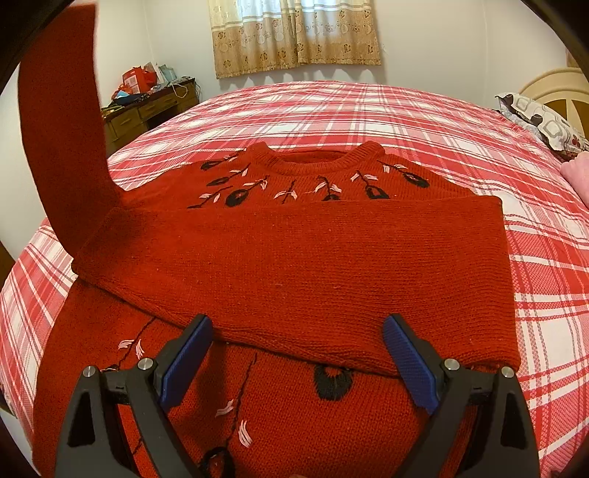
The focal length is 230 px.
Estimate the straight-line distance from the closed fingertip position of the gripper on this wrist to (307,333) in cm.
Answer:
2.3

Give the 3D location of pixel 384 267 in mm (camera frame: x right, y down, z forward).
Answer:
(53, 9, 127)

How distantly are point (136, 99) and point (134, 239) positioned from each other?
1.92 m

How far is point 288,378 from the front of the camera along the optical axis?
0.305ft

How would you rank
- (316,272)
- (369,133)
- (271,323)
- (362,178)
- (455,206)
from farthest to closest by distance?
(369,133), (362,178), (455,206), (316,272), (271,323)

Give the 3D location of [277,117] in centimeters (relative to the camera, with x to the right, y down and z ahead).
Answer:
(-4.1, -27.7, 40.4)

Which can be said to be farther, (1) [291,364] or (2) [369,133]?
(2) [369,133]

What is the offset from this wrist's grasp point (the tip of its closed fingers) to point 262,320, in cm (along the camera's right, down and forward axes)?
(-1.9, -0.1, -1.6)

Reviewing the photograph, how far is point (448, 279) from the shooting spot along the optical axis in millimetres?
112

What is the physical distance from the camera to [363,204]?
0.17 meters

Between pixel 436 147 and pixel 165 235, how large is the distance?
1.164ft

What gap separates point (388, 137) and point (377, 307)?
0.888ft

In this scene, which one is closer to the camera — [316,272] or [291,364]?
[291,364]

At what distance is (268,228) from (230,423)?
0.425 ft

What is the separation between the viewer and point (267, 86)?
89.2cm

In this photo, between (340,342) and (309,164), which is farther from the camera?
(309,164)

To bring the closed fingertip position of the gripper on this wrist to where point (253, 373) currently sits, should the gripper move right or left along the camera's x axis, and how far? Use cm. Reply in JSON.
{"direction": "left", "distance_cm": 2.2}

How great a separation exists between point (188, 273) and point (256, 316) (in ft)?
0.20

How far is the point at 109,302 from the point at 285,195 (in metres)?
0.18

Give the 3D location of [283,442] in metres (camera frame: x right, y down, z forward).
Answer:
(-0.006, 0.081, 0.070)

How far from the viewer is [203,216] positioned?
18.4 centimetres

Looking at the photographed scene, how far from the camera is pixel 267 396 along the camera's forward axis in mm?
88

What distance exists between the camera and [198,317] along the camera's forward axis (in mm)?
99

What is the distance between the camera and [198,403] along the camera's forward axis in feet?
0.28

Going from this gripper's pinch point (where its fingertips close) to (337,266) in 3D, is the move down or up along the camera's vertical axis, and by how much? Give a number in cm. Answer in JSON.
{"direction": "up", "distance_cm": 2.8}

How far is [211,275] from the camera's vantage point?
0.14 meters

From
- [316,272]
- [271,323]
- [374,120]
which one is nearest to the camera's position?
[271,323]
